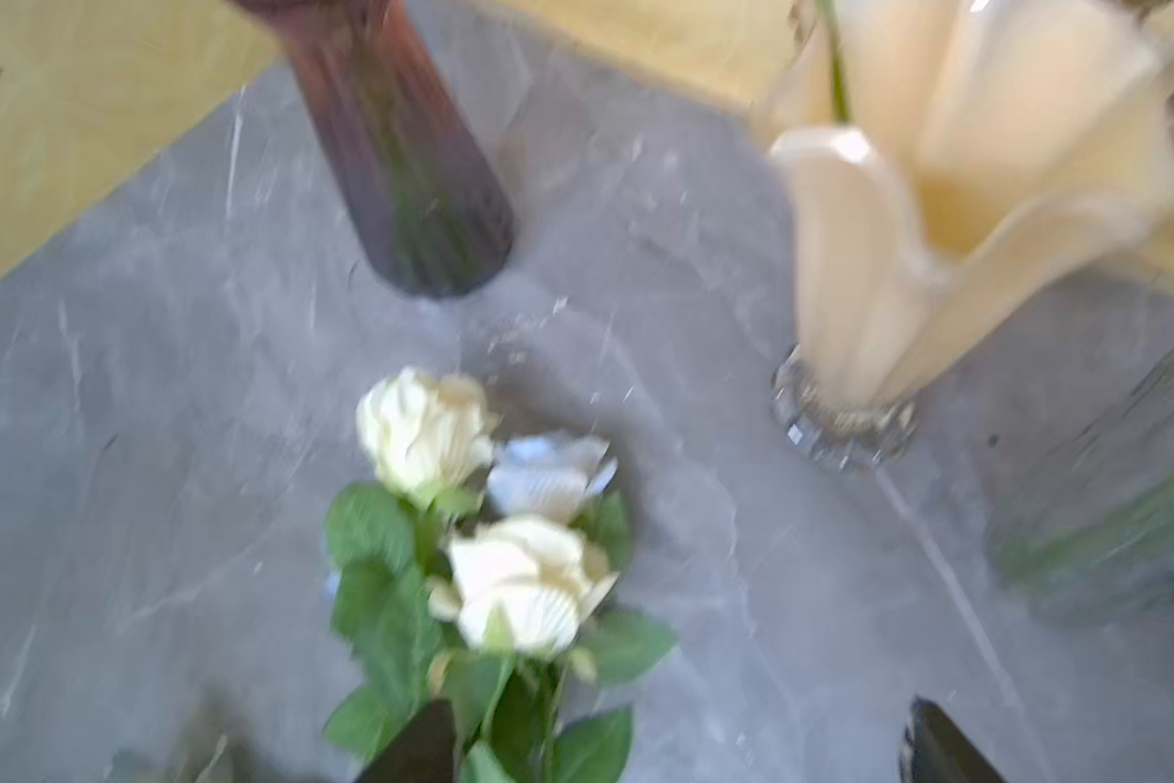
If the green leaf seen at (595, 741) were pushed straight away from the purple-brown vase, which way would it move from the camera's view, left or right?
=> right
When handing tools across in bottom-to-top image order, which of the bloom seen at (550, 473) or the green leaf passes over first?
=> the green leaf
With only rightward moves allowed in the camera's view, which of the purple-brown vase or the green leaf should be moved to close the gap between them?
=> the purple-brown vase
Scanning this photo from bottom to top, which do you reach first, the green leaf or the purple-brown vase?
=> the green leaf
